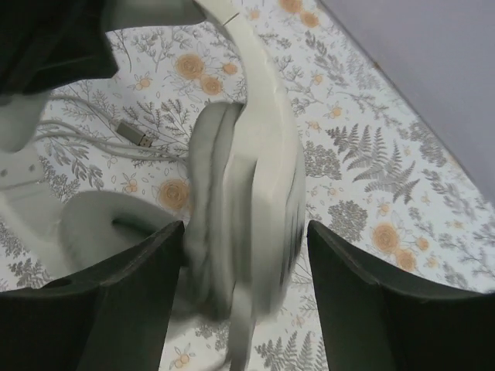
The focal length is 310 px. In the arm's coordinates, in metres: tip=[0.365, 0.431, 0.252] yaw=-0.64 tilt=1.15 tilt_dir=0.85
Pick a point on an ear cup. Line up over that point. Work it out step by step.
Ear cup: pixel (212, 137)
Spot straight below the gripper: (244, 227)
Offset right in the picture ≈ -0.019 m
Offset up in the picture ≈ 0.036 m
Picture right, in the arm's axes = (cos(yaw), sin(yaw)) = (cos(-0.64), sin(-0.64)) = (0.802, -0.597)
Picture up, in the arm's axes = (-sin(yaw), cos(yaw)) = (0.597, 0.802)
Move = offset right * picture right + offset up * picture up = -0.019 * (0.802, -0.597) + 0.036 * (0.597, 0.802) = (0.006, 0.040) m
Target = tip + move = (0.365, 0.431) + (0.006, 0.040) = (0.371, 0.471) m
Distance to move = sqrt(0.006^2 + 0.040^2) = 0.040 m
Lined up before moving (within 0.02 m)? 0.040 >= 0.02, so no
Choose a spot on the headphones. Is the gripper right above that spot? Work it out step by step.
Headphones: pixel (243, 237)
Spot straight below the gripper: (244, 227)
Offset right in the picture ≈ -0.005 m
Offset up in the picture ≈ -0.007 m
Picture right, in the arm's axes = (cos(yaw), sin(yaw)) = (cos(-0.64), sin(-0.64)) = (0.802, -0.597)
Picture up, in the arm's axes = (-sin(yaw), cos(yaw)) = (0.597, 0.802)
Move = offset right * picture right + offset up * picture up = -0.005 * (0.802, -0.597) + (-0.007) * (0.597, 0.802) = (-0.008, -0.003) m
Target = tip + move = (0.365, 0.431) + (-0.008, -0.003) = (0.357, 0.428) m
Distance to move = sqrt((-0.008)^2 + (-0.003)^2) = 0.009 m
Lined up (within 0.02 m)? 0.009 < 0.02, so yes
